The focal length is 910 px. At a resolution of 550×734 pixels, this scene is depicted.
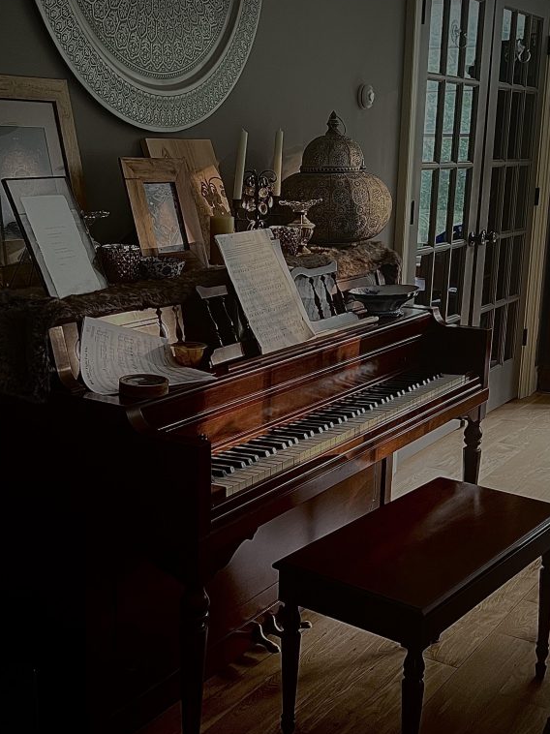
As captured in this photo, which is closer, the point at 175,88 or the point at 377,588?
the point at 377,588

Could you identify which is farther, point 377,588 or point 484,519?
point 484,519

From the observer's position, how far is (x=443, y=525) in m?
2.19

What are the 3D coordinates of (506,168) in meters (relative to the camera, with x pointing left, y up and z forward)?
(-1.20, 1.03, 4.80)

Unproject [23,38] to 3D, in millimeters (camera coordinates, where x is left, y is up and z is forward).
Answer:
(598, 781, 2181)

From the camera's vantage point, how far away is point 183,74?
264cm

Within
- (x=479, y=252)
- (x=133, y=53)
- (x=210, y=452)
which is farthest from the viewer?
(x=479, y=252)

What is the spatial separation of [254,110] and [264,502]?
1.54 metres

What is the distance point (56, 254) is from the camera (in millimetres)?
2028

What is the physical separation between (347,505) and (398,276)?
0.78 metres

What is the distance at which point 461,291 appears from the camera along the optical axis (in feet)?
14.9

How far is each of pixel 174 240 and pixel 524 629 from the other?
4.97 ft

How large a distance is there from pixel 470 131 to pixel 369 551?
2.85 metres

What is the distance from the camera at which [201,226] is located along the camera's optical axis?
2.57 meters

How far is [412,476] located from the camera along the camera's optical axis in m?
3.95

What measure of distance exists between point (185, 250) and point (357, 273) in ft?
2.19

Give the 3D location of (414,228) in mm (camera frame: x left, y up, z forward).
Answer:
(-606, 602, 4010)

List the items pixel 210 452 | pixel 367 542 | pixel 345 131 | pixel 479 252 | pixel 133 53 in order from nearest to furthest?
pixel 210 452 < pixel 367 542 < pixel 133 53 < pixel 345 131 < pixel 479 252

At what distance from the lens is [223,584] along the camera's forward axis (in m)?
2.37

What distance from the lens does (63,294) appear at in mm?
1994

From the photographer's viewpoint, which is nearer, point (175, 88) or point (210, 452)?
point (210, 452)

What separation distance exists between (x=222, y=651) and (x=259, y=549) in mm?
288

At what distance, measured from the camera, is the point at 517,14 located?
4.57 m
